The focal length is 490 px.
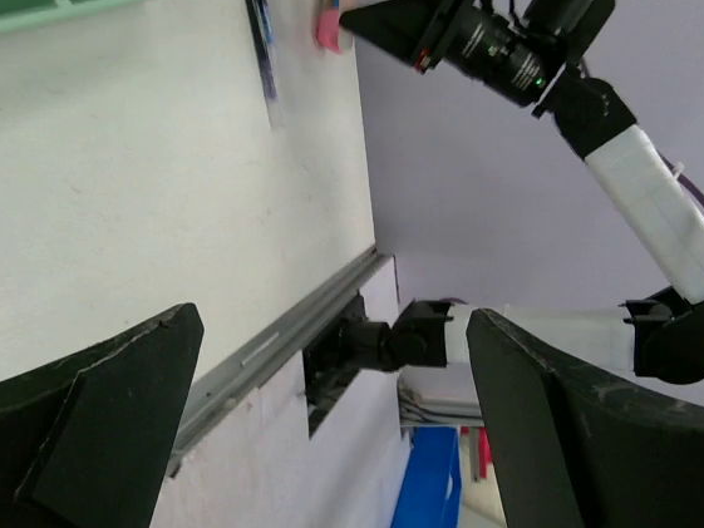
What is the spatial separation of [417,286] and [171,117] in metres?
0.619

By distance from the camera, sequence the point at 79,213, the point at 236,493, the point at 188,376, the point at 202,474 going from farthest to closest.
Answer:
the point at 236,493 > the point at 202,474 > the point at 79,213 > the point at 188,376

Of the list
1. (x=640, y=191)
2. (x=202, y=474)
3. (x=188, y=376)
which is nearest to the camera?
(x=188, y=376)

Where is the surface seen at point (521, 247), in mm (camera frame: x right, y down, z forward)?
(283, -27, 822)

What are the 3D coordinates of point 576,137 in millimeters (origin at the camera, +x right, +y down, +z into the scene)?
(213, -120, 465)

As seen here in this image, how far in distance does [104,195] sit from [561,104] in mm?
398

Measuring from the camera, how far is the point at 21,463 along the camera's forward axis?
71 mm

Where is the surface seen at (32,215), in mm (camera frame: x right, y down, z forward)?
(-166, -25, 252)

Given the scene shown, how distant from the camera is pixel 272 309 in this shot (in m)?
0.494

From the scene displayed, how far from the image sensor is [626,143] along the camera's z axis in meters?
0.452

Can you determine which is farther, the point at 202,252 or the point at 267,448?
the point at 267,448

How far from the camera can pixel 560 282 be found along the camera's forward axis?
0.819 metres

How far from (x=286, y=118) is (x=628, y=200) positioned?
34.9 cm

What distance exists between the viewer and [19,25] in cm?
15.6

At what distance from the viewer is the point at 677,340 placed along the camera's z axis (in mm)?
465

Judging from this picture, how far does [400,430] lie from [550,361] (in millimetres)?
924

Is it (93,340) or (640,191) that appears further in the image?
(640,191)

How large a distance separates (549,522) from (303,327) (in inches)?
18.91

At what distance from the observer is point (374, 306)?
79.3cm

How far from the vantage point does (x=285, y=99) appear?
51.9 cm

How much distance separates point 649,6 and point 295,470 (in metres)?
0.764

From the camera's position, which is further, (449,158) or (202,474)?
(449,158)

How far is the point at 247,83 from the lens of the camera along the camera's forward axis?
450 millimetres
